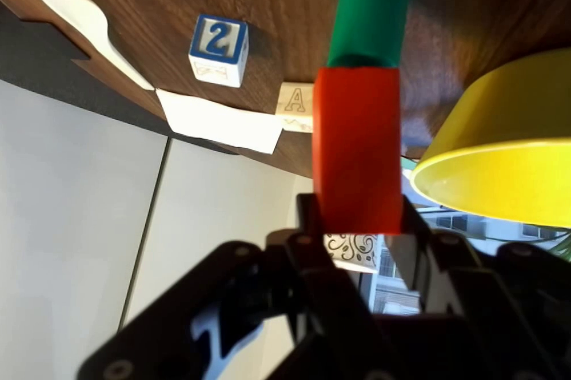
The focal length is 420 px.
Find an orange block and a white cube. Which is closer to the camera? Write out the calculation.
Orange block: at (356, 136), depth: about 15.2 cm
White cube: at (293, 112), depth: about 31.0 cm
Compare the depths: 15.2 < 31.0
Closer to the camera: orange block
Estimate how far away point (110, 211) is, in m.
1.607
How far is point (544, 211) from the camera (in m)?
0.311
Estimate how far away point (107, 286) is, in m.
1.603
